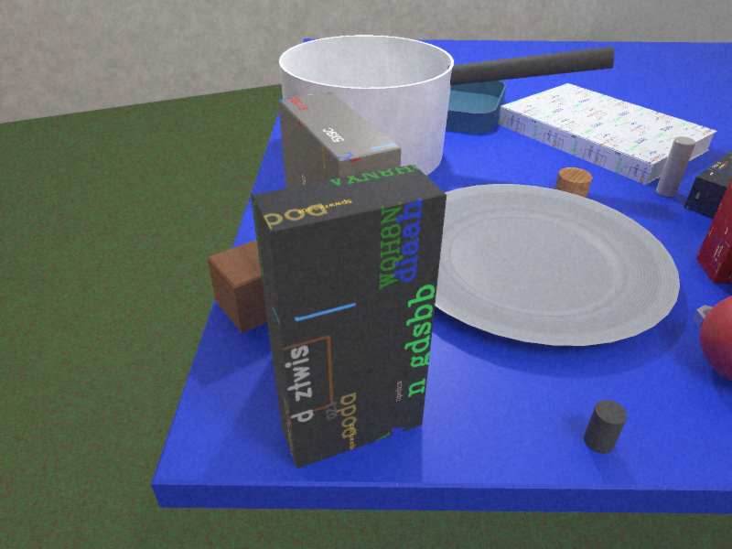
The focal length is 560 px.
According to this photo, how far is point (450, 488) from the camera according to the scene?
347 millimetres

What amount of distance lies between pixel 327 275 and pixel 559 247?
341mm

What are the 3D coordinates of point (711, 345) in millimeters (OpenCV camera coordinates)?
(244, 50, 398)

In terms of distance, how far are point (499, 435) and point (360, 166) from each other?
203 millimetres

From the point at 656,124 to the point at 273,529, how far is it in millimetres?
1103

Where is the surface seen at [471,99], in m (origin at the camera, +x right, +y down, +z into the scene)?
(0.161, -0.267, 0.861)

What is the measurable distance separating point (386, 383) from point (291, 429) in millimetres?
62

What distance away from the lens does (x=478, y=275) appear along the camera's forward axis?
0.507 m

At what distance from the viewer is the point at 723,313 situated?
1.295 ft

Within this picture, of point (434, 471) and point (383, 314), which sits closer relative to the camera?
point (383, 314)

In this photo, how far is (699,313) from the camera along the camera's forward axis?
45.9 cm

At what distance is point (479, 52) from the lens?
1.065 m

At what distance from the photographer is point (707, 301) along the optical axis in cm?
48.7

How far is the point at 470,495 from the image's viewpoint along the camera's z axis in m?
0.352

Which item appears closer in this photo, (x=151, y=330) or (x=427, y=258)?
(x=427, y=258)

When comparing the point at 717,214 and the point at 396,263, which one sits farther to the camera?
the point at 717,214

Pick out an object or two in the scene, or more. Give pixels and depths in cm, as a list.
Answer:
- plate [550,266]: 51.9 cm
- book [603,130]: 71.2 cm
- cube [239,285]: 42.3 cm
- cylinder [574,181]: 61.1 cm

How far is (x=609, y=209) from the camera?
57.9 centimetres
